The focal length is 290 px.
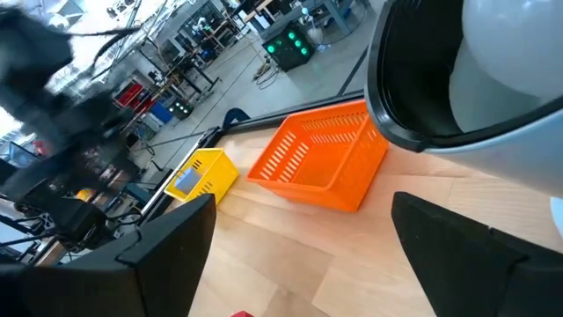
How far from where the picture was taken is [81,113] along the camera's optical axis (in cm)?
34.7

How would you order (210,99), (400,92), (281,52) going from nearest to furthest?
(400,92)
(281,52)
(210,99)

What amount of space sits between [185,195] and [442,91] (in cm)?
49.0

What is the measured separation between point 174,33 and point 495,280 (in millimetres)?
4818

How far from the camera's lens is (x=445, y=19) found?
0.121m

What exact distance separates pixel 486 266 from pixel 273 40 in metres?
3.605

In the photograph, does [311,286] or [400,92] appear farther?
[311,286]

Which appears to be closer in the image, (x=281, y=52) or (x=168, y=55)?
(x=281, y=52)

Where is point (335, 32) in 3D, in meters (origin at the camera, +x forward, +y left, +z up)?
(3.371, -0.655, 1.478)

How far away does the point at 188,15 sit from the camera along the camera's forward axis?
4.220 meters

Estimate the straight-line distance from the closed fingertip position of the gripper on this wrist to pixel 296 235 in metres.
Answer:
0.217

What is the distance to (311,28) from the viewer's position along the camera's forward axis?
10.900 feet

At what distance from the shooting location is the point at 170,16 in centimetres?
410.1

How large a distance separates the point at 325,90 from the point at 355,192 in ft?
8.039

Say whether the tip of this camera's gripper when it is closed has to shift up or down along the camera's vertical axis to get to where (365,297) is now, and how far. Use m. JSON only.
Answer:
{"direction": "down", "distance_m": 0.089}

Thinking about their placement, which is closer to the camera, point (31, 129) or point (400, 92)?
point (400, 92)

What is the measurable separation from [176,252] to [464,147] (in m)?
0.076

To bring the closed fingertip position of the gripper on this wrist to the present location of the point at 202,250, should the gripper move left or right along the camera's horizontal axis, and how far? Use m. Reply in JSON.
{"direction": "left", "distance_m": 0.036}

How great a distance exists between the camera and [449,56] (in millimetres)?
126

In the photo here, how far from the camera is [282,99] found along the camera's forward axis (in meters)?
3.144

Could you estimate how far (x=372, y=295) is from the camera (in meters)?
0.214

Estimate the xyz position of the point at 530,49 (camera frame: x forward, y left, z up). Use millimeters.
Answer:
(81, -72, 31)

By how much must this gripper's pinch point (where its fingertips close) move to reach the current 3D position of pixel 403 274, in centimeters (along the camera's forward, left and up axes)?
(9.9, -8.0, -6.8)

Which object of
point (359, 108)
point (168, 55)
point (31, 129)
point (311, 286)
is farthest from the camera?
point (168, 55)

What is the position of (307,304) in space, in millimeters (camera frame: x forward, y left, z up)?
(247, -23, -128)

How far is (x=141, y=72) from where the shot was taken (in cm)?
422.7

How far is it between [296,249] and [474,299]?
0.243 metres
